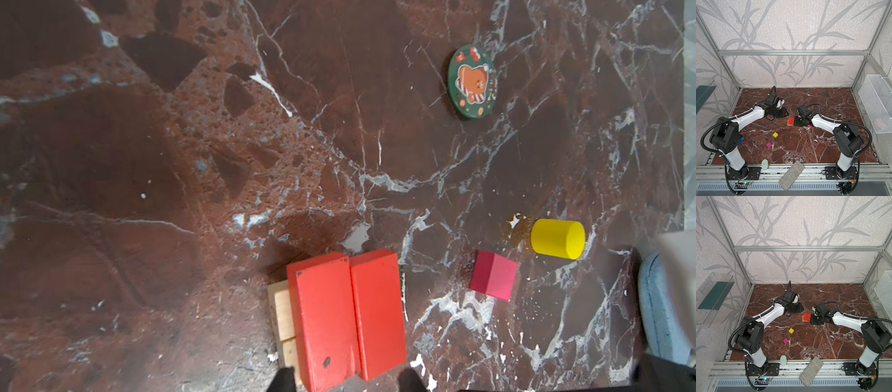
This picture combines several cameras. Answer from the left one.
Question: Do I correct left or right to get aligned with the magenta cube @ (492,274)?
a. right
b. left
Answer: a

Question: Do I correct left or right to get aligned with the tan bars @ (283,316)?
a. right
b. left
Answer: b

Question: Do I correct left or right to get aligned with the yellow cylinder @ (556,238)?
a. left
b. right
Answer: b

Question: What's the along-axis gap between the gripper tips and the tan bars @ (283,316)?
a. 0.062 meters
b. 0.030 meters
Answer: a

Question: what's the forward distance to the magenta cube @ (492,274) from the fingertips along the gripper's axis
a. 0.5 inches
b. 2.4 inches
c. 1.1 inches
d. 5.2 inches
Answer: d

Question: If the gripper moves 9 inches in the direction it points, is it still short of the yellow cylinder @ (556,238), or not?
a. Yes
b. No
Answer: b

